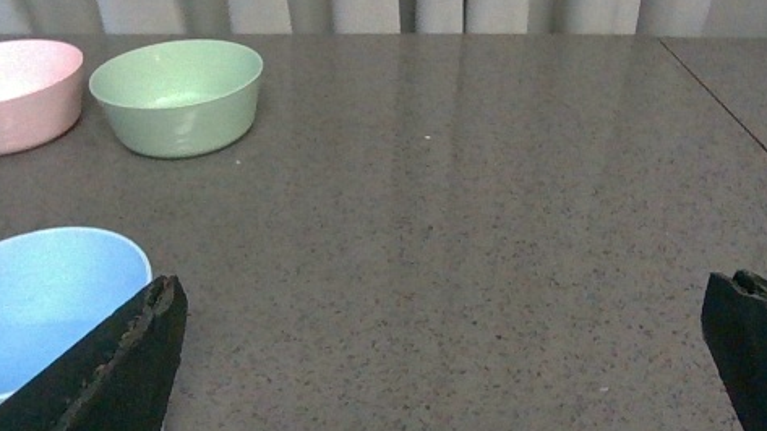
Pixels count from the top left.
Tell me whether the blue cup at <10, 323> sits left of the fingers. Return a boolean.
True
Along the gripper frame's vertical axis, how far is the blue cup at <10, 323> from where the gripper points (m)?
0.111 down
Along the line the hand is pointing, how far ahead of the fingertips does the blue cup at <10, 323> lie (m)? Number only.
0.100
